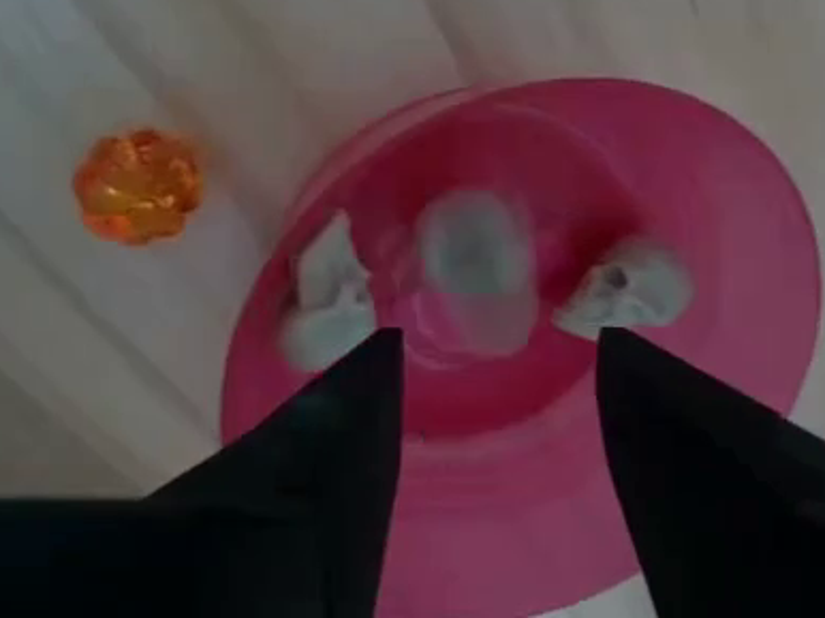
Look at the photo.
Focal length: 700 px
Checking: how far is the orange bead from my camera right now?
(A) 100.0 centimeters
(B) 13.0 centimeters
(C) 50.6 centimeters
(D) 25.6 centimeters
(B)
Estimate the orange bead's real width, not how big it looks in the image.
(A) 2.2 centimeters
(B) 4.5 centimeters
(A)
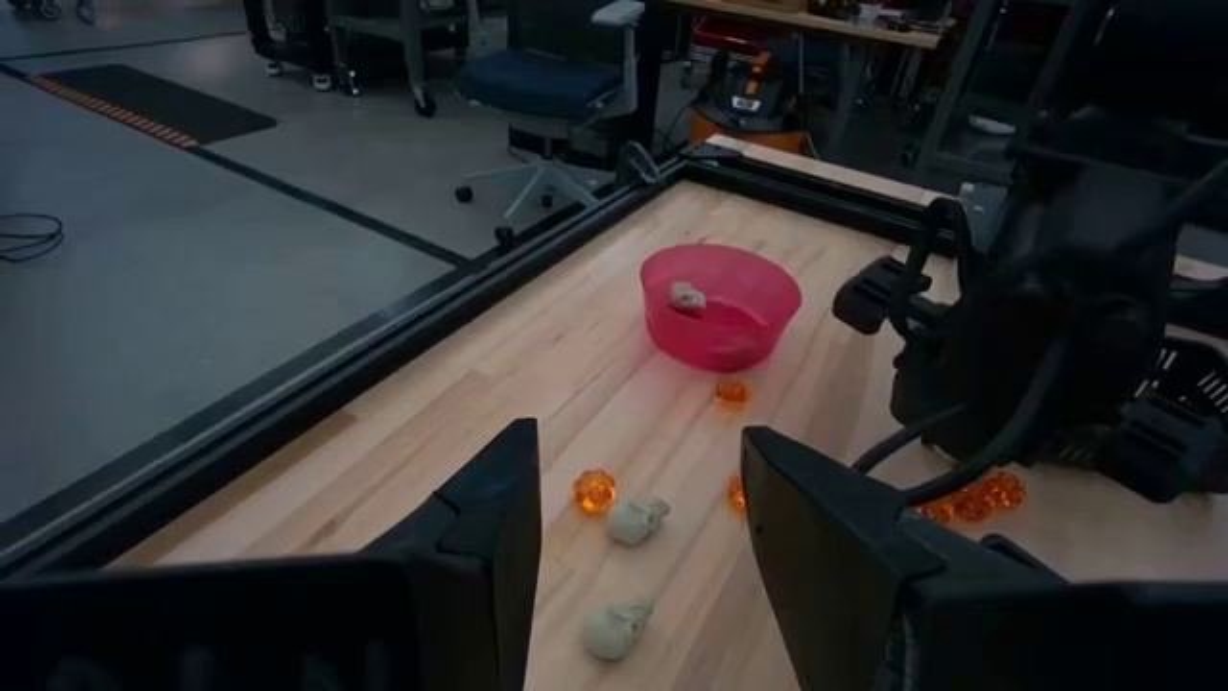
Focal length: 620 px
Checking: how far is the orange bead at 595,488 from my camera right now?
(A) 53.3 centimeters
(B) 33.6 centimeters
(B)
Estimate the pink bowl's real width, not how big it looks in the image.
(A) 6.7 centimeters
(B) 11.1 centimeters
(B)
